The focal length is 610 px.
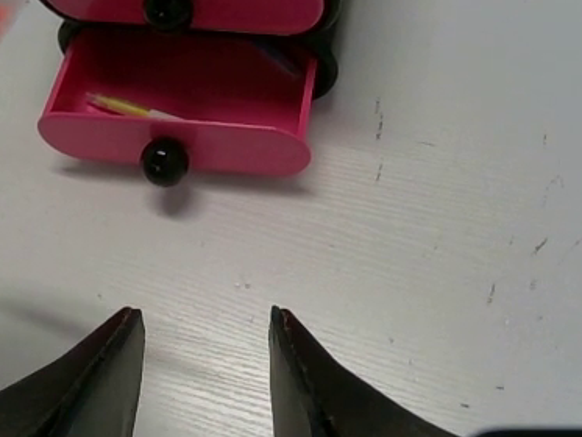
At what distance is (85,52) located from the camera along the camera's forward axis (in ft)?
1.386

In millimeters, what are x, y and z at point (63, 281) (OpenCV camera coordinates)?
(-147, 40, 380)

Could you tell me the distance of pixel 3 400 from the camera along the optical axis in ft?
0.276

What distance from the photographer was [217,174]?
0.415 metres

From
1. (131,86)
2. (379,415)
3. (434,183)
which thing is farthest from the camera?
(131,86)

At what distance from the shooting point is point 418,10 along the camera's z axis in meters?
0.481

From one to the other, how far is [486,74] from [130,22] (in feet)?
0.809

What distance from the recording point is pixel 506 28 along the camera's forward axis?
468 mm

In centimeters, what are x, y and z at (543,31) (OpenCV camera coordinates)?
(18.1, -13.4, 46.5)

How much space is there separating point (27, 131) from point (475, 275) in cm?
32.7

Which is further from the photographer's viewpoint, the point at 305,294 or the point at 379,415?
the point at 305,294

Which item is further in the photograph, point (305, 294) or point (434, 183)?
point (434, 183)

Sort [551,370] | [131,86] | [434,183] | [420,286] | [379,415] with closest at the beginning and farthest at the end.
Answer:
[379,415]
[551,370]
[420,286]
[434,183]
[131,86]

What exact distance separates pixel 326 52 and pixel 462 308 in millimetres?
179

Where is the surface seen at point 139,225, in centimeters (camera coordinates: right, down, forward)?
(-10.0, 0.5, 39.8)

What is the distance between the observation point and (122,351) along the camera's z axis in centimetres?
11.7

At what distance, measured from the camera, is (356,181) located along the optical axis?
0.408 metres

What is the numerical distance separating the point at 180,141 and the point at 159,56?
0.102 meters

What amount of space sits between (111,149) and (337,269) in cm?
16.7

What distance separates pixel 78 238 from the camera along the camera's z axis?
0.395 meters

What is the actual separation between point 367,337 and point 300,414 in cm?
27.1

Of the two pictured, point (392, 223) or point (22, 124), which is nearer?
point (392, 223)

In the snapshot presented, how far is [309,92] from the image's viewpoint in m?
0.386
